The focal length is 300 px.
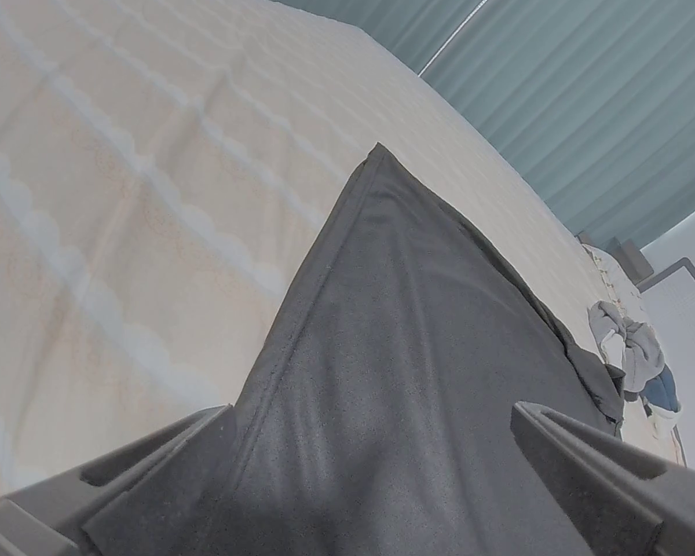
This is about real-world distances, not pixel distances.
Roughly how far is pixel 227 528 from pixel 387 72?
0.96 meters

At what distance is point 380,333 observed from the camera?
19.9 centimetres

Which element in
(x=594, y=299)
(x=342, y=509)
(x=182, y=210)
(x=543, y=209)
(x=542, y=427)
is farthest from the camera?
(x=543, y=209)

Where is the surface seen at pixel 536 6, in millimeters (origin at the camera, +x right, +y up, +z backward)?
(871, 1281, -923)

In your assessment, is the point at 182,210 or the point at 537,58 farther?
the point at 537,58

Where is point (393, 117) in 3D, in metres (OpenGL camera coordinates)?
(0.081, 0.291, -0.496)

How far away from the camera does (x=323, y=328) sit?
17.7 centimetres

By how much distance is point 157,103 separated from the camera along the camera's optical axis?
0.630 feet

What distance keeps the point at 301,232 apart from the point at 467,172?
507 mm

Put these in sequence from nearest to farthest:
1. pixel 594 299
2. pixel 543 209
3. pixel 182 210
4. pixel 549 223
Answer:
pixel 182 210
pixel 594 299
pixel 549 223
pixel 543 209

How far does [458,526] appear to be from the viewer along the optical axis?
14.8 cm

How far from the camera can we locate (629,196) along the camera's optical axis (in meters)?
1.27

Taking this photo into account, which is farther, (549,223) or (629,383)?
(549,223)

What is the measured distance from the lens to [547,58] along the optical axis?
104.7 cm

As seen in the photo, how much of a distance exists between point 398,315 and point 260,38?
45.7 cm

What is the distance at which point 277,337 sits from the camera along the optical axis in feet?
0.53

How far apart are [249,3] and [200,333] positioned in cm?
69.1

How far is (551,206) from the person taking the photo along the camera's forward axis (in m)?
1.48

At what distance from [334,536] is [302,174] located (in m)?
0.25

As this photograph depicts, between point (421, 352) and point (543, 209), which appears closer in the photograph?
point (421, 352)

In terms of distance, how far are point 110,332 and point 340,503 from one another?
0.13m

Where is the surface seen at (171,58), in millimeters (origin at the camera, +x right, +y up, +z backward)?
(-179, 214, -231)

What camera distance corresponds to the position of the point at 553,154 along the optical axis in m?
1.31
